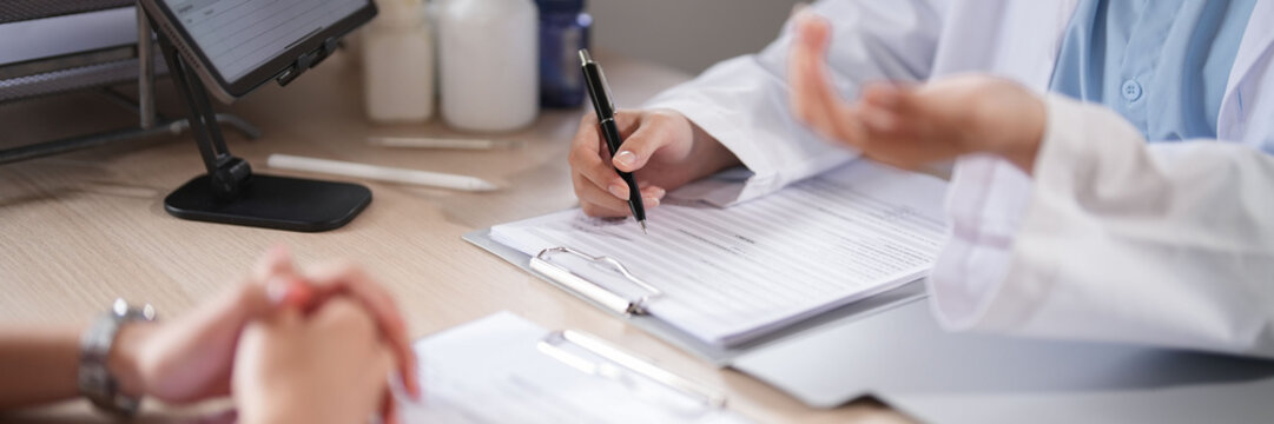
Question: Can you estimate how long the white paper on desk @ 761,249 is (centimetres)?
Answer: 26.8cm

Question: Planning a pinch grasp on the black pen @ 611,127: how wide is it (centimetres)?
Answer: 1.0cm

Question: Depth reading at the clipboard @ 651,293 (centimetres)?
Answer: 86.5cm

